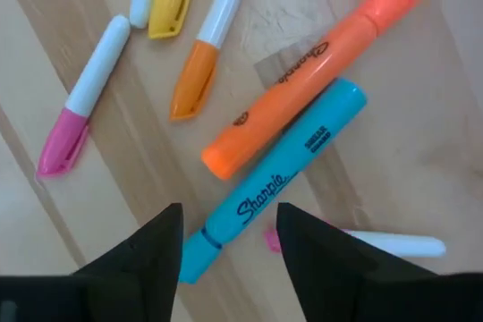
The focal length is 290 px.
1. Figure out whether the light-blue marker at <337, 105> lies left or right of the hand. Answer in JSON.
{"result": "right"}
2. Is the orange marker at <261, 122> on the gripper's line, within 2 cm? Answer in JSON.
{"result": false}
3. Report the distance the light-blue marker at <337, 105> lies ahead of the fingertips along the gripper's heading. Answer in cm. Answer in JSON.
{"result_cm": 3.0}
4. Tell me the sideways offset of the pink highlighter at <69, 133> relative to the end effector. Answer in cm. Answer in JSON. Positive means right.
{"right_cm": -7.6}
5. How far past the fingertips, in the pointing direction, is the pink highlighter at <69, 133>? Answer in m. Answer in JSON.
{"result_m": 0.042}
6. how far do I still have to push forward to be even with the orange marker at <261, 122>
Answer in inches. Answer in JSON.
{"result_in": 1.2}
